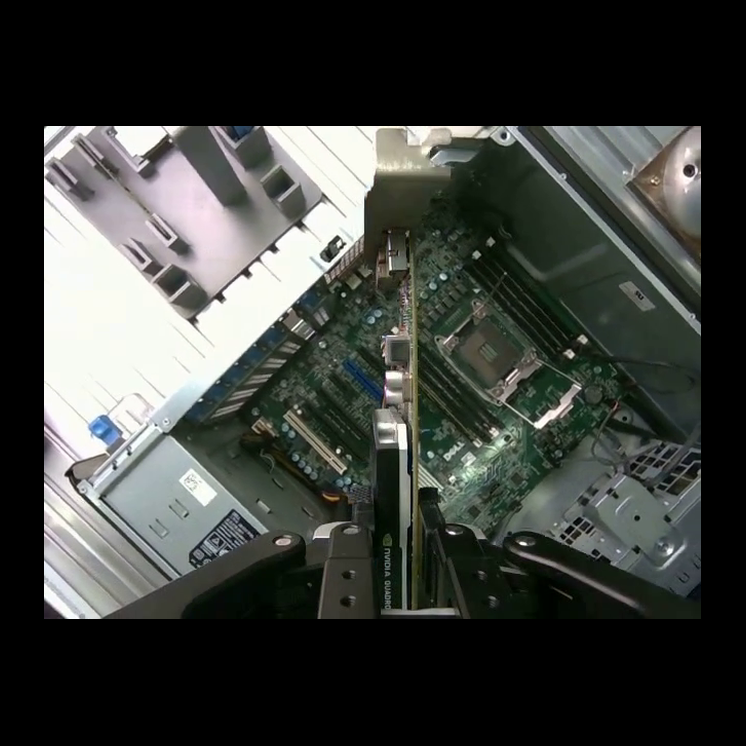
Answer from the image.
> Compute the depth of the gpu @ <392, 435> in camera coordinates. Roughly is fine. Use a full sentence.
The distance from the camera to the gpu @ <392, 435> is 136 mm.
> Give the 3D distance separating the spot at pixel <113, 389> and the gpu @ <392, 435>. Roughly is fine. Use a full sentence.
The Euclidean distance from the spot at pixel <113, 389> to the gpu @ <392, 435> measures 427 mm.
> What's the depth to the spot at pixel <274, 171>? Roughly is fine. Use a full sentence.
The camera sees the spot at pixel <274, 171> at a depth of 402 mm.
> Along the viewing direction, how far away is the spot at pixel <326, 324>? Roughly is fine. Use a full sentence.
Measured from the camera, the spot at pixel <326, 324> is 431 mm away.
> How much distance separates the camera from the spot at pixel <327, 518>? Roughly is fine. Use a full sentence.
In this image, the depth of the spot at pixel <327, 518> is roughly 407 mm.
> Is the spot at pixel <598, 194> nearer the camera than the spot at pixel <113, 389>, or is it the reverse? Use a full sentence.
Depth-wise, of the spot at pixel <598, 194> and the spot at pixel <113, 389>, the nearer is the spot at pixel <598, 194>.
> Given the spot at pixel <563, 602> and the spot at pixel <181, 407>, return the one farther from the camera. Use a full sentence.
Of the spot at pixel <563, 602> and the spot at pixel <181, 407>, the more distant from the viewpoint is the spot at pixel <181, 407>.
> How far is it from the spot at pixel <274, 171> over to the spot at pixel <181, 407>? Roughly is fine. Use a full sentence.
The estimated distance from the spot at pixel <181, 407> to the spot at pixel <274, 171> is 260 mm.
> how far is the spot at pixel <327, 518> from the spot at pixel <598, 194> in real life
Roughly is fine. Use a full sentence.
The direct distance between the spot at pixel <598, 194> and the spot at pixel <327, 518> works out to 364 mm.
